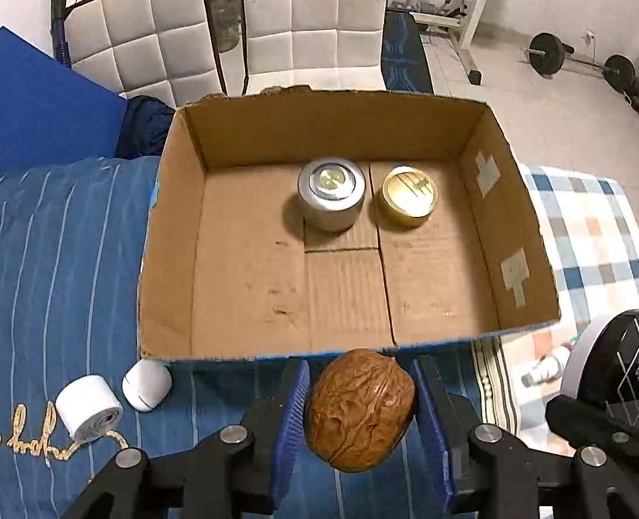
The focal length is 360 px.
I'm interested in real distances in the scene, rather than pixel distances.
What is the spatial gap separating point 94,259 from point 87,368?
126 millimetres

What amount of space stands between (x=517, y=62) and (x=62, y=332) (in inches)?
90.40

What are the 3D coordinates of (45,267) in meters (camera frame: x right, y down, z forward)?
(-0.341, 0.008, 0.355)

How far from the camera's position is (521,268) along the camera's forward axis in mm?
290

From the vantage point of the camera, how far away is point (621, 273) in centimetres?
36.9

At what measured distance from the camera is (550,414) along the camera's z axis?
123 millimetres

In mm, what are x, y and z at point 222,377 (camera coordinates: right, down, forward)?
(-92, 109, 318)

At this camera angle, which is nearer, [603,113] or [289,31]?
[289,31]

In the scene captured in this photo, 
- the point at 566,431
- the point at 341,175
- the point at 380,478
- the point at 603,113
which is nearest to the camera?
the point at 566,431

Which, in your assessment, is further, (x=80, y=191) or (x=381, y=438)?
(x=80, y=191)

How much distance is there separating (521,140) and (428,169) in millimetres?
1292

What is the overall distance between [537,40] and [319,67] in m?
1.547

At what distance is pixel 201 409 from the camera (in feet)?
0.999

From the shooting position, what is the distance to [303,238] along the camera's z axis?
38.8 centimetres

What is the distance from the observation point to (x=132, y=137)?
2.388 feet

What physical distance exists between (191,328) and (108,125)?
62.1cm

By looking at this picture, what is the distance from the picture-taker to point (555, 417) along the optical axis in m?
0.119

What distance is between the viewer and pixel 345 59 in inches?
35.62

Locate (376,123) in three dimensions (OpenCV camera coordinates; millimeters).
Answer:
(60, -150, 375)

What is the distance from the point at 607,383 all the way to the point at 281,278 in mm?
308

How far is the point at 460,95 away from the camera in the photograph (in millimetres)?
1466

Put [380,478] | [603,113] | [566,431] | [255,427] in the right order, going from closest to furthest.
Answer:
1. [255,427]
2. [566,431]
3. [380,478]
4. [603,113]

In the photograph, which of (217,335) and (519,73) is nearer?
(217,335)
